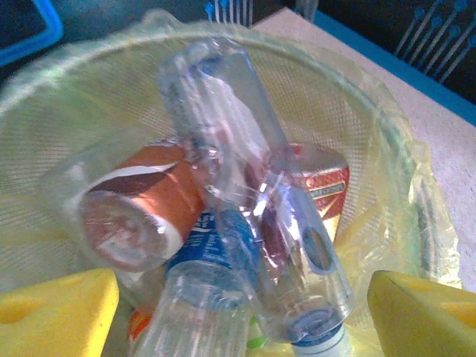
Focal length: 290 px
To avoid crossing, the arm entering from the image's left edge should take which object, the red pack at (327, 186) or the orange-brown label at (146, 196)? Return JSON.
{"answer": "the orange-brown label"}
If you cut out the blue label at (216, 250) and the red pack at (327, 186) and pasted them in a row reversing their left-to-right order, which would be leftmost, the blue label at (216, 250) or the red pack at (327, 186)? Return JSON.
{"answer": "the red pack"}
